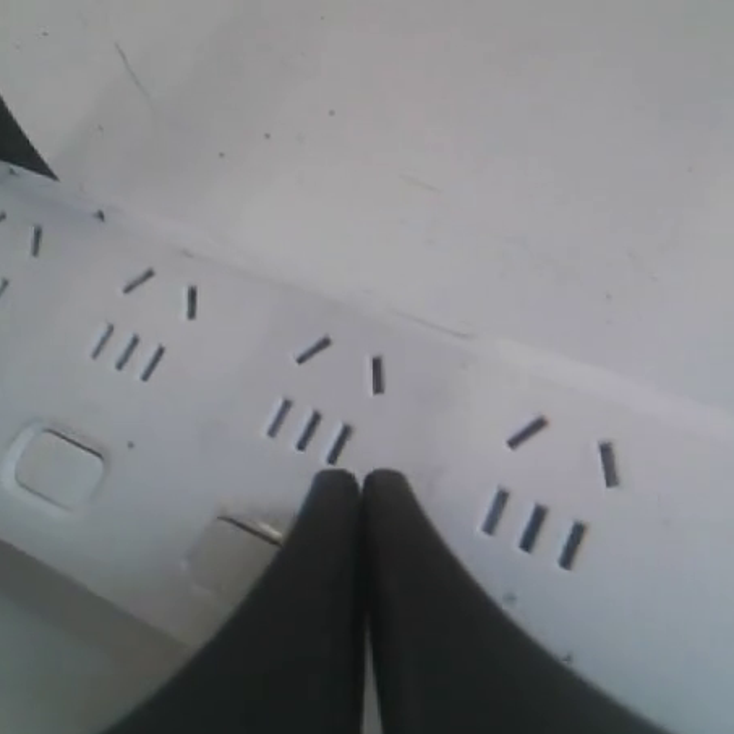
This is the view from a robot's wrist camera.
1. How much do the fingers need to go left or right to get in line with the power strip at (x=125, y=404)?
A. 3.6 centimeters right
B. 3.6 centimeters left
B
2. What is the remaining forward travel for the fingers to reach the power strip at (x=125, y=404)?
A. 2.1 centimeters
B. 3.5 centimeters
A
